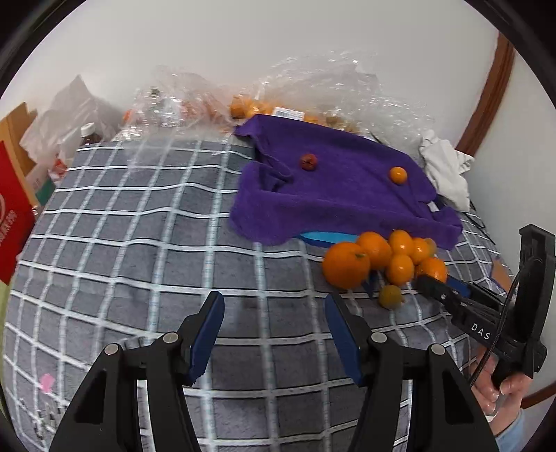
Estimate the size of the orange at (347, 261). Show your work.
Actual span ≈ 4.0 cm
Edges: (338, 287), (354, 243)
Span in the image = √((354 - 338)² + (287 - 243)²) = 47 px
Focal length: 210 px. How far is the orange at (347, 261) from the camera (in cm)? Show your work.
Distance = focal length · actual span / span in the image = 210 · 4.0 / 47 = 17.9 cm
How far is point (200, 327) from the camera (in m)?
0.079
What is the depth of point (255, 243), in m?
0.193
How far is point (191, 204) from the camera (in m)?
0.203
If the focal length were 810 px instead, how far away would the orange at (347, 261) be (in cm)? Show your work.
Distance = focal length · actual span / span in the image = 810 · 4.0 / 47 = 68.9 cm
